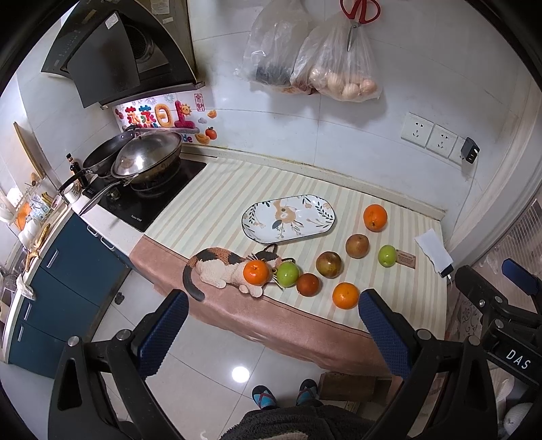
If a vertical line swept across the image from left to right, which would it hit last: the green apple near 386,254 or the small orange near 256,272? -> The green apple.
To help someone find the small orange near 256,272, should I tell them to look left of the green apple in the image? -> Yes.
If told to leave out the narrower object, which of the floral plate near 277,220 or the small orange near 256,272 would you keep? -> The floral plate.
